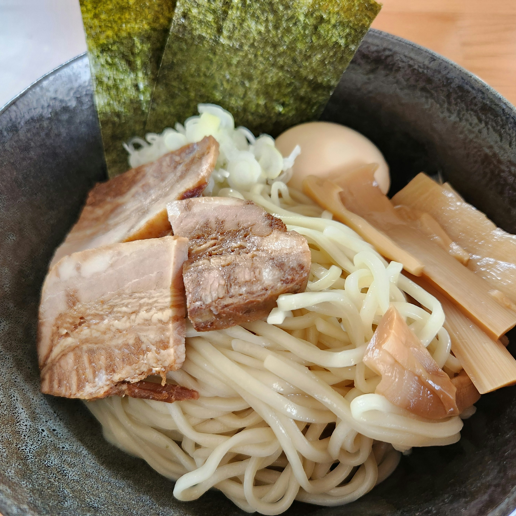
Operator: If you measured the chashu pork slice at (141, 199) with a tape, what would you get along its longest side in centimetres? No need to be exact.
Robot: The object referred to as the chashu pork slice at (141, 199) is roughly 8 cm long.
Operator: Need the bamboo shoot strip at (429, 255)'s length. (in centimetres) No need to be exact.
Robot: The estimate for the length of the bamboo shoot strip at (429, 255) is 8 cm.
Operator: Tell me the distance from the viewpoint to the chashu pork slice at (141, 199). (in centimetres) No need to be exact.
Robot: The scene depth at the chashu pork slice at (141, 199) is 23 cm.
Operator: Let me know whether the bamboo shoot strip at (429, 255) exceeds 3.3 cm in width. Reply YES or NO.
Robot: NO.
